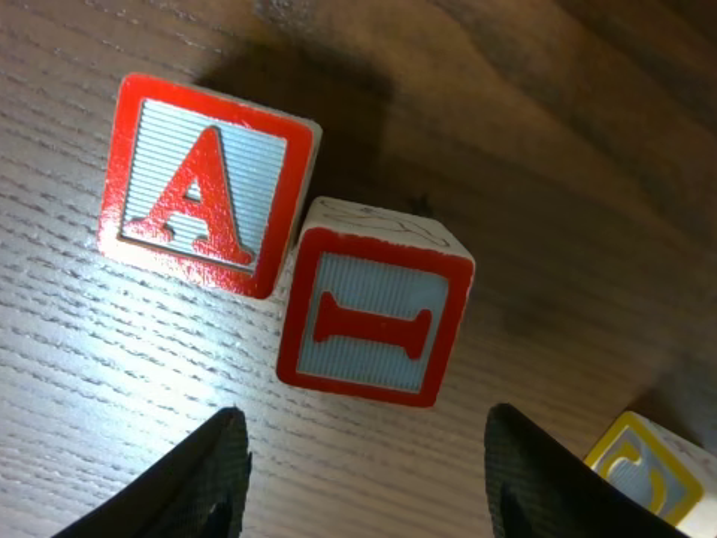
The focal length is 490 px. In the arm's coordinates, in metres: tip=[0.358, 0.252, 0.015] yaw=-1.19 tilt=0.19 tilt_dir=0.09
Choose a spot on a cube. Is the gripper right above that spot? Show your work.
Cube: at (655, 465)
Spot straight below the gripper: (353, 381)
Gap right in the picture: about 0.069 m
Gap up in the picture: about -0.014 m
Picture right, in the arm's axes = (cos(yaw), sin(yaw)) = (cos(-1.19), sin(-1.19)) = (0.372, -0.928)
Picture up, in the arm's axes = (-sin(yaw), cos(yaw)) = (0.928, 0.372)
Move = gap right * picture right + gap up * picture up = 0.069 * (0.372, -0.928) + (-0.014) * (0.928, 0.372) = (0.013, -0.069) m
Goal = tip + move = (0.358, 0.252) + (0.013, -0.069) = (0.371, 0.183) m
Distance to move = sqrt(0.013^2 + (-0.069)^2) = 0.070 m
Lined up (within 0.02 m)? 0.070 >= 0.02, so no
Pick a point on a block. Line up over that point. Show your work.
Block: at (209, 151)
Spot straight below the gripper: (353, 381)
Gap right in the picture: about -0.023 m
Gap up in the picture: about 0.056 m
Picture right, in the arm's axes = (cos(yaw), sin(yaw)) = (cos(-1.19), sin(-1.19)) = (0.372, -0.928)
Picture up, in the arm's axes = (-sin(yaw), cos(yaw)) = (0.928, 0.372)
Move = gap right * picture right + gap up * picture up = -0.023 * (0.372, -0.928) + 0.056 * (0.928, 0.372) = (0.043, 0.042) m
Goal = tip + move = (0.358, 0.252) + (0.043, 0.042) = (0.401, 0.294) m
Distance to move = sqrt(0.043^2 + 0.042^2) = 0.060 m
Lined up before the move (within 0.02 m)? 0.060 >= 0.02, so no
